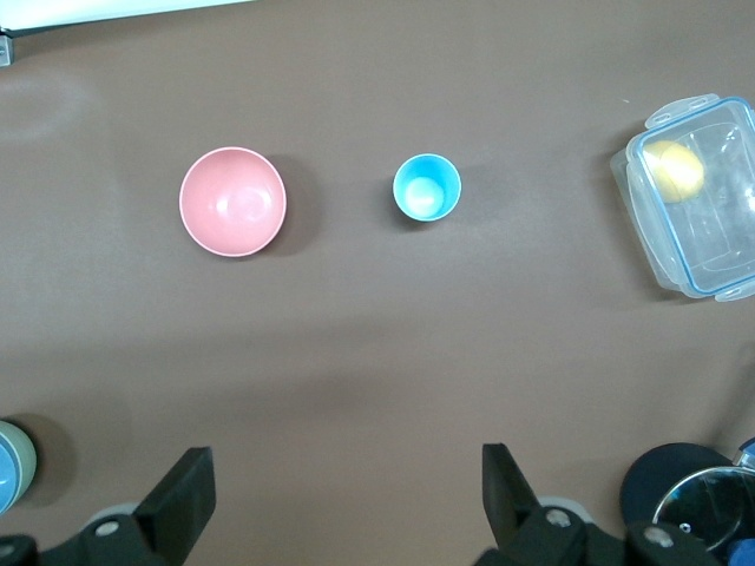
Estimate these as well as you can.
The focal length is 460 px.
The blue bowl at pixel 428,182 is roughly 8 cm across.
